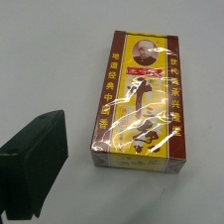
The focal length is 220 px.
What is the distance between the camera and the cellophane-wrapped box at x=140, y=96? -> 151 mm.
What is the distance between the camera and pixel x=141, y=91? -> 153 mm.
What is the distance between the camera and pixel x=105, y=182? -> 142 mm.
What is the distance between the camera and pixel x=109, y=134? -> 136 mm.
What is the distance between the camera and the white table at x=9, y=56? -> 211 mm.
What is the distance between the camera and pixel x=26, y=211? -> 70 mm.
